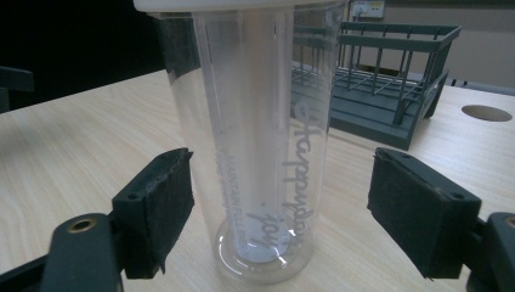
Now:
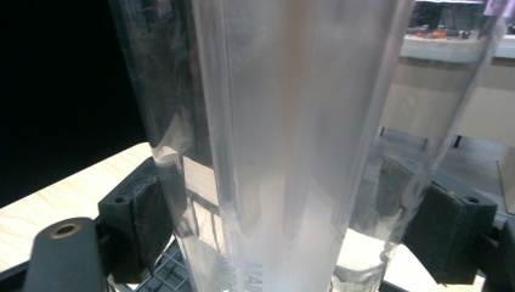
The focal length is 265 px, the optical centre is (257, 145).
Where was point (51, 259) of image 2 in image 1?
on the gripper
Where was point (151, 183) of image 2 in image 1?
on the gripper
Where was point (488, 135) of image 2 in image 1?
out of view
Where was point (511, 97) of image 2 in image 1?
out of view
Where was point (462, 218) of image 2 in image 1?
on the gripper
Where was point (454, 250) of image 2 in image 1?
on the gripper
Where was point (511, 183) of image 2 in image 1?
out of view
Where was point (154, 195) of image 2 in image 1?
on the gripper
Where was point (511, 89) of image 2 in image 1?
out of view
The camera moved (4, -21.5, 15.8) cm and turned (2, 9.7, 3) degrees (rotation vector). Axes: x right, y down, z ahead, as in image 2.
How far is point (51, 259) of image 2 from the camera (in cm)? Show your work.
Match in image 1: it moves with the camera, so can't triangulate
Depth ~ 5.1 cm
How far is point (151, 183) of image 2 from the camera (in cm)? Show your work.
Match in image 1: it moves with the camera, so can't triangulate
Depth ~ 7.3 cm
